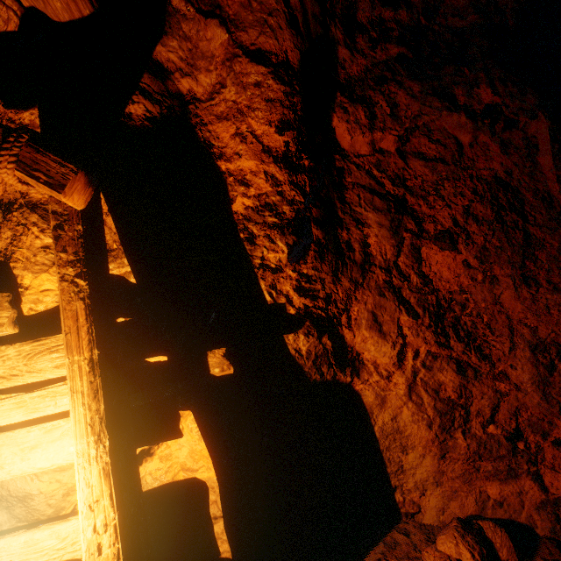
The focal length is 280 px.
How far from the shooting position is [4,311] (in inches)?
64.7

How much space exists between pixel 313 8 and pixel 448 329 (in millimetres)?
2560

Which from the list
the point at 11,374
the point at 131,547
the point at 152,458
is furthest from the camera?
the point at 152,458

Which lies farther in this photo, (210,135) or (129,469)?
(210,135)

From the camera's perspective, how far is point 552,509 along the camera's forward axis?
2027 mm

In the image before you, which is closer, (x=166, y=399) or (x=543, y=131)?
(x=166, y=399)

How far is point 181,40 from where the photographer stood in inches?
75.5

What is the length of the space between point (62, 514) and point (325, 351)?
7.27 ft

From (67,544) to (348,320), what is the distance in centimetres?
214

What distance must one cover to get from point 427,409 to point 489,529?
0.83 metres

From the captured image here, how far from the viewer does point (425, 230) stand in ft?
7.45

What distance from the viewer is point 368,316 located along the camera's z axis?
224 centimetres

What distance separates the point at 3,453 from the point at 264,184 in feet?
7.28

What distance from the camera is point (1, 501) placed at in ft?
6.30

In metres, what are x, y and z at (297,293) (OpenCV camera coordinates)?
(0.12, 0.09, 2.03)

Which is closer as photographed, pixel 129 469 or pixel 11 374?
pixel 129 469

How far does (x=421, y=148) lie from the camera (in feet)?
7.51

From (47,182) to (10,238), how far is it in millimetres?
732

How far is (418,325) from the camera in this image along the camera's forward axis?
2.31m

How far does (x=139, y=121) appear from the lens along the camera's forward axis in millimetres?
1766

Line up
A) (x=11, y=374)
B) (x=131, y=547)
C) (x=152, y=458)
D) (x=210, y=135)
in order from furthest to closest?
(x=152, y=458)
(x=210, y=135)
(x=11, y=374)
(x=131, y=547)

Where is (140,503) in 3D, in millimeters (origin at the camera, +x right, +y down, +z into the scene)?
(-745, 1189, 1495)

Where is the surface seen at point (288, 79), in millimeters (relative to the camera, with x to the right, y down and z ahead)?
(57, -1371, 1912)
